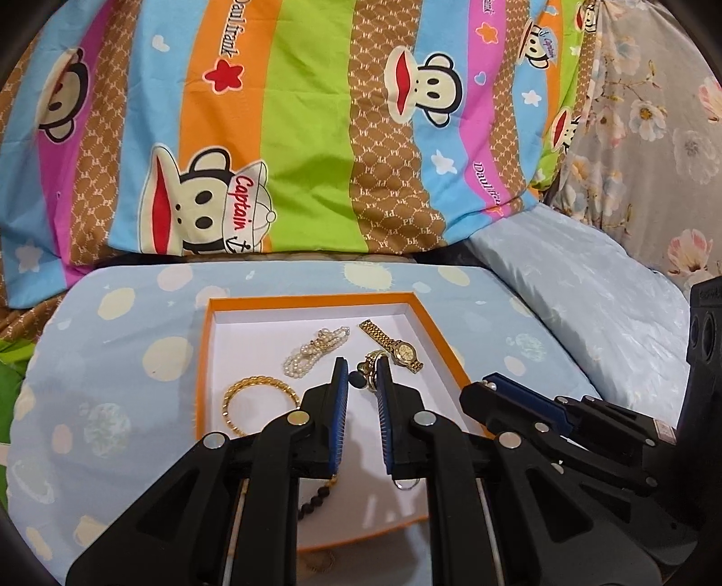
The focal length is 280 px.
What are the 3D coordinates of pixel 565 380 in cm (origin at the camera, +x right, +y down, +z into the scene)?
(25.3, 10.9, 26.3)

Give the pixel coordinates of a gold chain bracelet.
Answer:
(260,399)

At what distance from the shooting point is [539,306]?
13.63 inches

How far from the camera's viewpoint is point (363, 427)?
0.194 metres

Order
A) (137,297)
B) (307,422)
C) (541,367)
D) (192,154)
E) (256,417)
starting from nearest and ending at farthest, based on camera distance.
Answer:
(307,422), (256,417), (137,297), (541,367), (192,154)

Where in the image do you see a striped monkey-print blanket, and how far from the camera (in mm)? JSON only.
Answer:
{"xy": [316, 135], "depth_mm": 381}

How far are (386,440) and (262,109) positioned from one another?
0.451 metres

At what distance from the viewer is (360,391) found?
0.720 feet

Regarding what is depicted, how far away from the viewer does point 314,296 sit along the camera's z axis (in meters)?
0.257

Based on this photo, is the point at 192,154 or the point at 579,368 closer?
the point at 579,368

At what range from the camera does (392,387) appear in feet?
0.312

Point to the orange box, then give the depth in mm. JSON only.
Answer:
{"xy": [202, 361], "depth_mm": 178}

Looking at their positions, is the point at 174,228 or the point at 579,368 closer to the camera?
the point at 579,368

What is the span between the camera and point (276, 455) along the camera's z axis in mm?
62

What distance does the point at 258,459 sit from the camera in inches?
2.36

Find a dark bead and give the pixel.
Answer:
(366, 372)

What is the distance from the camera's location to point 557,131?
26.30 inches

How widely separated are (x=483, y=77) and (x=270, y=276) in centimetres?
65.8

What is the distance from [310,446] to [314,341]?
0.166 meters

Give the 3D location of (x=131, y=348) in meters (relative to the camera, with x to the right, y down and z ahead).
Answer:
(-0.210, 0.052, 0.188)

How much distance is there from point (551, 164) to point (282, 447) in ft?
3.586
